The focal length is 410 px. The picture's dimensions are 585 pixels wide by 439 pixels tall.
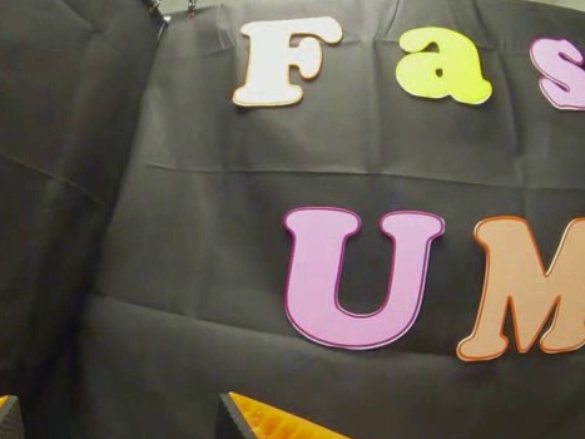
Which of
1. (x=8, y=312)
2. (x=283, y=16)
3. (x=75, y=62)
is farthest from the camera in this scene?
(x=283, y=16)

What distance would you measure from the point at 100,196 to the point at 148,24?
1.847 ft

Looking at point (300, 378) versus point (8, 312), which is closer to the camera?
point (8, 312)

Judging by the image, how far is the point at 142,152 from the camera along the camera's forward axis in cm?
84.2

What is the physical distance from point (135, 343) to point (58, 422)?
0.254 metres

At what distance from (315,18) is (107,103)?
1.830ft

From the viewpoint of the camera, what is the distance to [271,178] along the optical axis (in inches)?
30.36

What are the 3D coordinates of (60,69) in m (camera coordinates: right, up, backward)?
(-0.384, 0.308, -0.562)

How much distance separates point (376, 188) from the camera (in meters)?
0.729

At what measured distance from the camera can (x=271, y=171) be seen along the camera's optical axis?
774 mm

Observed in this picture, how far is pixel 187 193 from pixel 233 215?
11.9cm

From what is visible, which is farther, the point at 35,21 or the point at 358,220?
the point at 358,220

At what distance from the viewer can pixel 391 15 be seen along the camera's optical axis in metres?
0.826

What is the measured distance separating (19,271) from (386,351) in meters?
0.617

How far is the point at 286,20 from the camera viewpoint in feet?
2.890

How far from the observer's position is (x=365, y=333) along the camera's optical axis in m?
0.653

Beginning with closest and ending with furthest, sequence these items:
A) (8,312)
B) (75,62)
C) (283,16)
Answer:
(8,312) → (75,62) → (283,16)

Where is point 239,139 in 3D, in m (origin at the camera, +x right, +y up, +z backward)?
(-0.104, 0.187, -0.811)

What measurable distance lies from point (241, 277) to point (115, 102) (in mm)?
495

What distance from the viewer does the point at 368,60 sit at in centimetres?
80.5

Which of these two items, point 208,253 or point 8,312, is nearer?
point 8,312

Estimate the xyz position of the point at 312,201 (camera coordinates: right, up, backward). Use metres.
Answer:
(0.038, 0.037, -0.742)

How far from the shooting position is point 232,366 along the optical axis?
66.3cm
